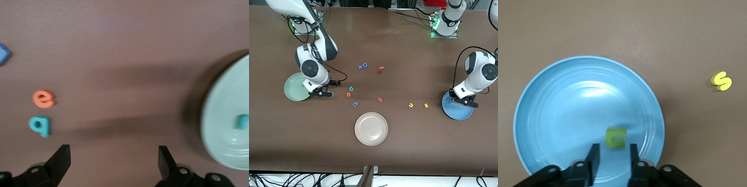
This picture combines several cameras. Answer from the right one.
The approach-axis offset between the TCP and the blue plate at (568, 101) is 0.05 m.
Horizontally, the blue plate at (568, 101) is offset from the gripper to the left.
